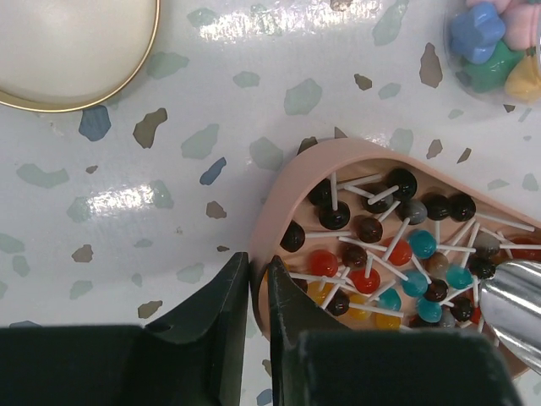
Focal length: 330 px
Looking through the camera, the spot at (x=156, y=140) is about 5.7 inches away.
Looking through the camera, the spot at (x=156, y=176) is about 6.0 inches away.
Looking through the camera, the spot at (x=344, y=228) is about 6.9 inches away.
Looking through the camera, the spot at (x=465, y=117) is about 6.8 inches away.
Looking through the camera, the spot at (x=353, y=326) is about 7.6 inches away.
